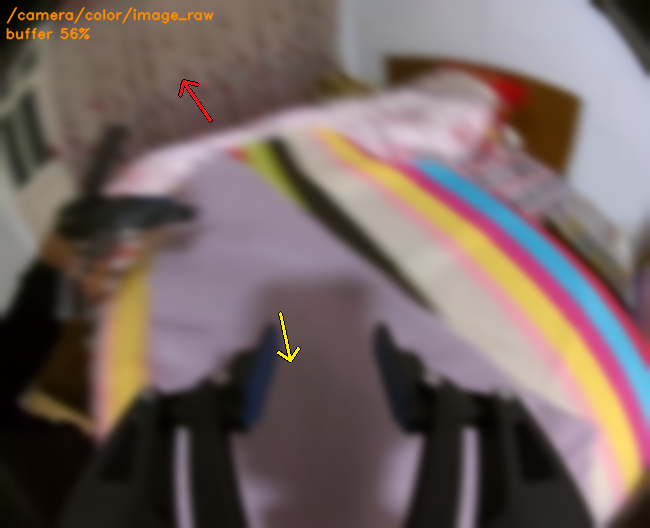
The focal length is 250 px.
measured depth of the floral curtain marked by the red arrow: 120.5 centimeters.
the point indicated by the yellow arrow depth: 17.1 centimeters.
